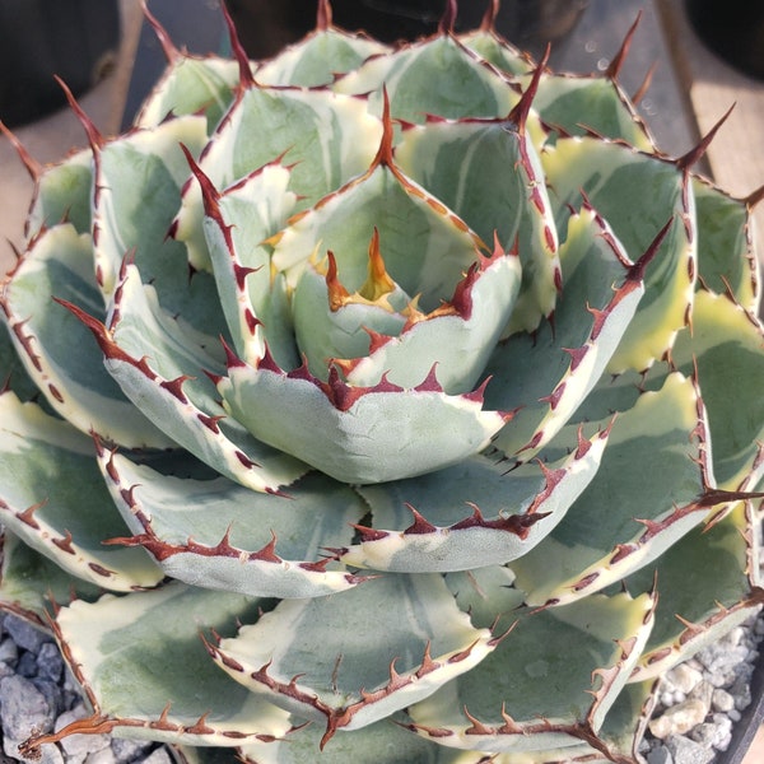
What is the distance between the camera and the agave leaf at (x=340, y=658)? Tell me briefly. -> The camera is 37.6 cm from the agave leaf at (x=340, y=658).
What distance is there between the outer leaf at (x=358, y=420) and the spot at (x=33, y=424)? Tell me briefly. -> roughly 10.7 cm
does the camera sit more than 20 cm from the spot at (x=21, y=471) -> yes
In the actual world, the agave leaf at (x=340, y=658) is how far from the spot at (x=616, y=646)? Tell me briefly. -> Roughly 6.7 cm.
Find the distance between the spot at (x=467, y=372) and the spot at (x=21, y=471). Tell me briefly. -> Close to 11.8 cm.
